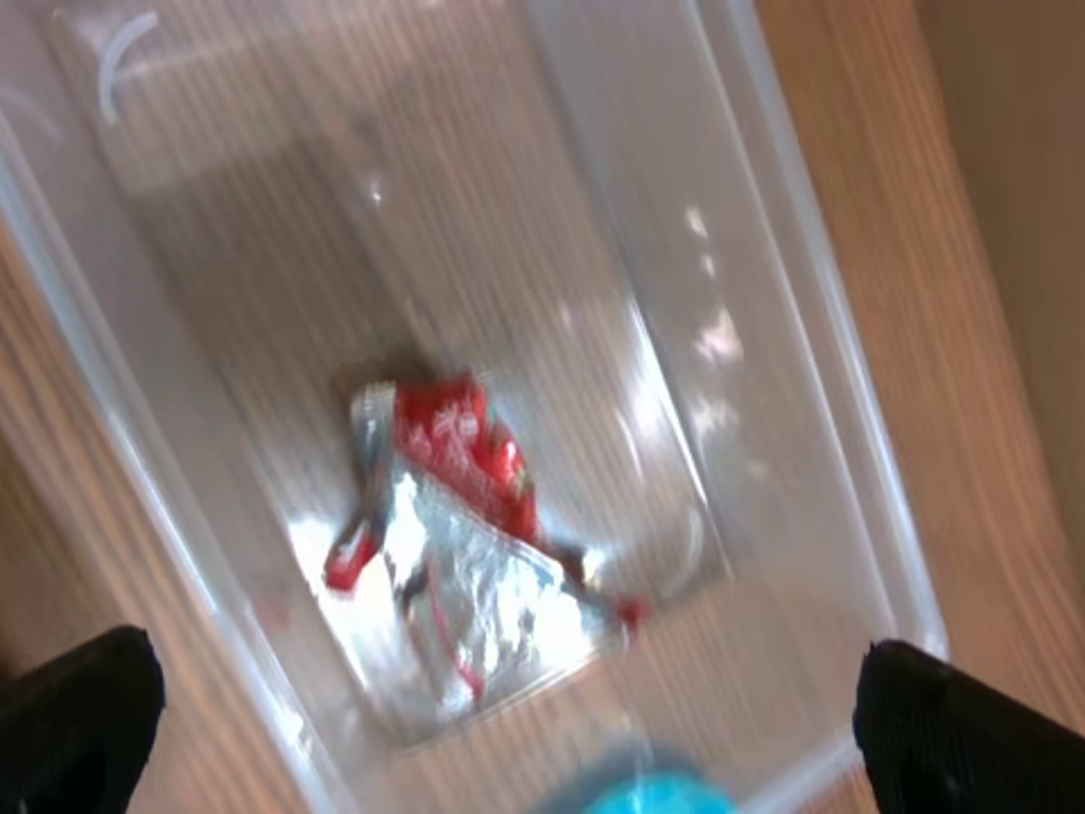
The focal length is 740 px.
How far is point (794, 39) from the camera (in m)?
0.321
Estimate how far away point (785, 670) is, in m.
0.337
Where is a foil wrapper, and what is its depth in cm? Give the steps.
Pixel: (505, 620)
Opposite edges: (352, 413), (543, 680)
Size in pixels = sqrt((543 - 352)^2 + (680 - 413)^2) = 328 px
True size: about 13.4 cm
Distance = focal length * true size / size in pixels = 740 * 13.4 / 328 = 30.2 cm
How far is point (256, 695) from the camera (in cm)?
26.9
